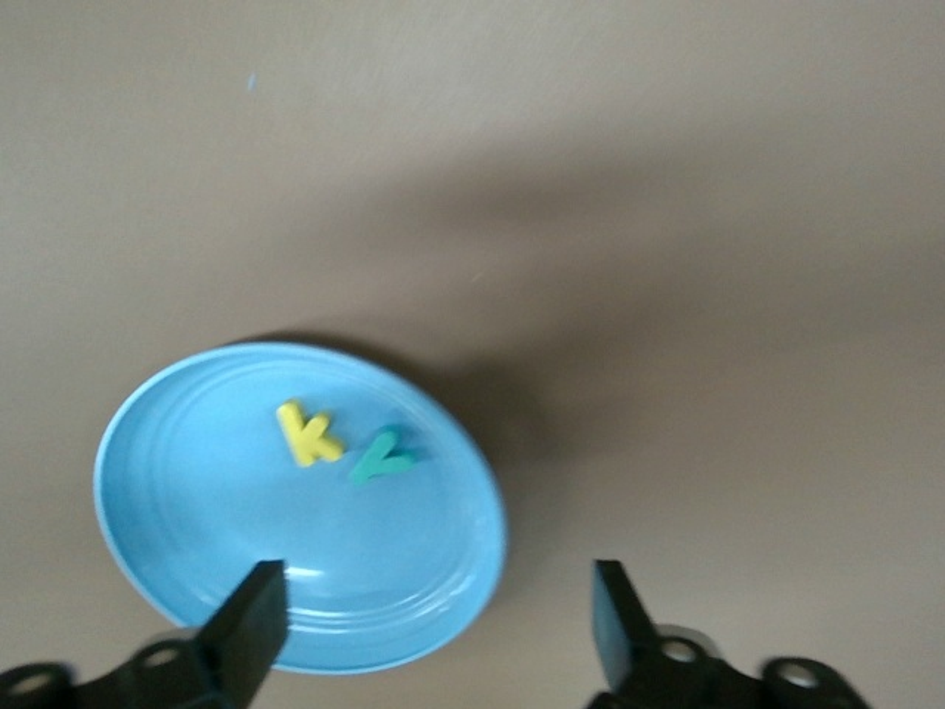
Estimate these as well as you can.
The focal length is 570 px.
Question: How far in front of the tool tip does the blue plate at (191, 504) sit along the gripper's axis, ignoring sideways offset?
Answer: It's 125 mm.

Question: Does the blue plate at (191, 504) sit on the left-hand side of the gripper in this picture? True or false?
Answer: true

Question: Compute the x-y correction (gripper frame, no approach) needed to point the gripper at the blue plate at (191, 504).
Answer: The gripper should go 136 mm left and 22 mm down.

